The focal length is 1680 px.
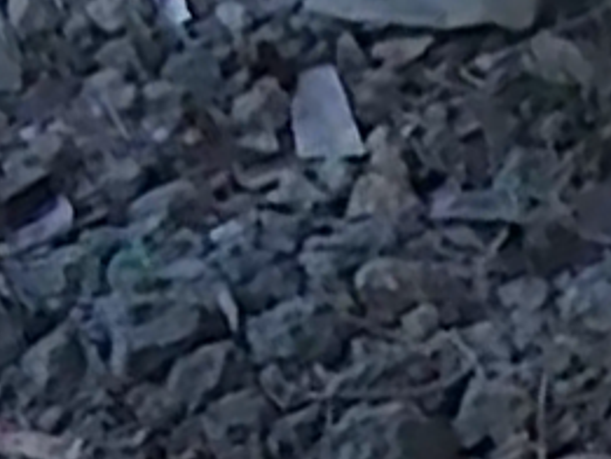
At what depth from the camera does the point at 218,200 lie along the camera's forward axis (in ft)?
4.714

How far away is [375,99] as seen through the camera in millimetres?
1610

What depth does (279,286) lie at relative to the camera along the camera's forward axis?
51.87 inches

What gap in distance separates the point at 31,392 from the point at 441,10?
2.252 ft

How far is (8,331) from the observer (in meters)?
1.267

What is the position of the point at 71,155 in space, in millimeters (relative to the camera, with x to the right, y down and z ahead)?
(-212, -67, 1520)

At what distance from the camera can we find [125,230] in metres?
1.395

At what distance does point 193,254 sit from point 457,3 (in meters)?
0.483

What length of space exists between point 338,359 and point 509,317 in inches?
5.71

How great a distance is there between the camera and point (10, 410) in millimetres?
1199

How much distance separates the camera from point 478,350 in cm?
124.8

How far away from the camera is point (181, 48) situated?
1692 mm

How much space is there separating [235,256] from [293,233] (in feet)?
0.224

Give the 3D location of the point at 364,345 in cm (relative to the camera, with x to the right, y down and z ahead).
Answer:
(4.3, 8.6, 124.5)

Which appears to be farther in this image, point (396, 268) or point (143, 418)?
point (396, 268)

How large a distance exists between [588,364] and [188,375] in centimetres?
29.0

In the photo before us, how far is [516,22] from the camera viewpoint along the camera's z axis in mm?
1667

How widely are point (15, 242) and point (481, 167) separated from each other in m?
0.415

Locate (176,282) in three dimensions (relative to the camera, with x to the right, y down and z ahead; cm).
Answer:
(-10.1, 4.1, 132.1)

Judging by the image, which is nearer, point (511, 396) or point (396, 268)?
point (511, 396)
